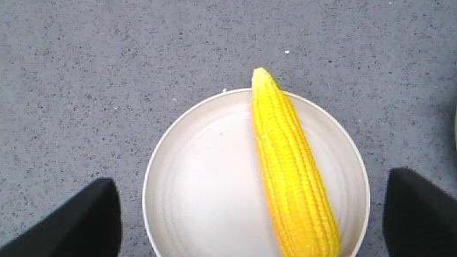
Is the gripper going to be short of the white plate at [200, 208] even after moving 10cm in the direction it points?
Yep.

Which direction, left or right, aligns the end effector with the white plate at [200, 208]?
It's left for the white plate at [200, 208].

